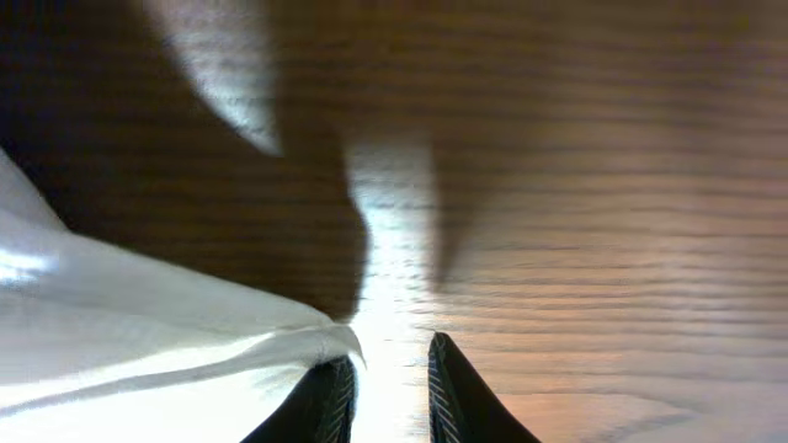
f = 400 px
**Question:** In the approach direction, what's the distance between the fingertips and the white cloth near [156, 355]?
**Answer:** 6 millimeters

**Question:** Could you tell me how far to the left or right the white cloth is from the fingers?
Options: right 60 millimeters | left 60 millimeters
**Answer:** left 60 millimeters

